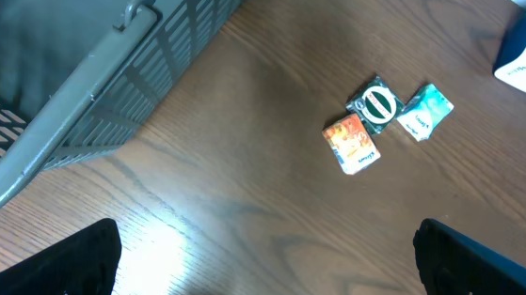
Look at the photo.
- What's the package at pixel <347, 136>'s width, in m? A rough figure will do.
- 0.05 meters
